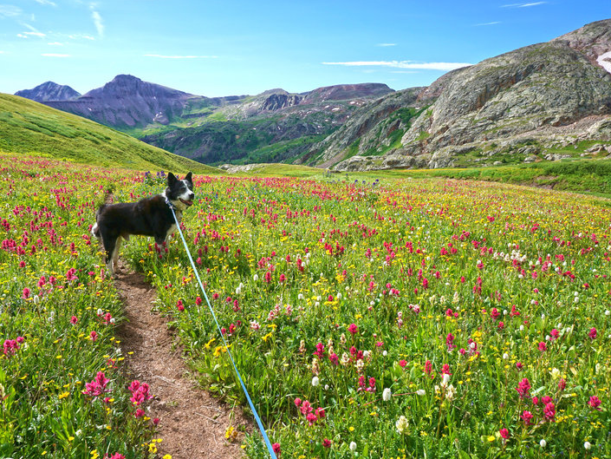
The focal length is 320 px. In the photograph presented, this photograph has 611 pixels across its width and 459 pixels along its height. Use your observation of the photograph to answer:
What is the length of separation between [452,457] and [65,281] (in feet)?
19.8

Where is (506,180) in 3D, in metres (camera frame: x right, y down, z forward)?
(33.63, -8.13, 55.12)

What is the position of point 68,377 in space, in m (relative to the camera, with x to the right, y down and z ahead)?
(-2.71, 1.68, 3.47)

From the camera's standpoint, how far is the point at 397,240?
872cm

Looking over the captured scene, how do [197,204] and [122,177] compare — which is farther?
[122,177]

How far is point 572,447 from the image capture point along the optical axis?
2.90 metres

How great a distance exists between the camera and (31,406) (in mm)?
3016

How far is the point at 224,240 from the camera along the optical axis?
27.2 ft

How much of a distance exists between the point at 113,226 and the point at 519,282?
874 cm

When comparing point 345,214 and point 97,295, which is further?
point 345,214

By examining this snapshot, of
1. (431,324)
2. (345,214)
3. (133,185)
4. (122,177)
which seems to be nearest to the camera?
(431,324)

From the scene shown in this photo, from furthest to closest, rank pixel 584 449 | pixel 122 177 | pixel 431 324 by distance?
pixel 122 177 → pixel 431 324 → pixel 584 449

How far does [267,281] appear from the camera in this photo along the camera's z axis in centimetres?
604

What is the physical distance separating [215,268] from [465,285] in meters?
4.92

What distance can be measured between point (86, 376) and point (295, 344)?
2.62 m

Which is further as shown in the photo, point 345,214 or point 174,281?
point 345,214

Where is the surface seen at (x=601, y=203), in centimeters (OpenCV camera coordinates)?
(1868, -164, 2111)

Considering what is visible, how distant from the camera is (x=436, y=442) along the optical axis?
3.04m

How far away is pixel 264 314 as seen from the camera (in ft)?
16.8

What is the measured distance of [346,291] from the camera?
18.2 feet

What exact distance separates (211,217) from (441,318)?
25.8ft

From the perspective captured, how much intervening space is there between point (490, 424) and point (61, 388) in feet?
14.4

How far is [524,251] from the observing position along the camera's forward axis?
838cm
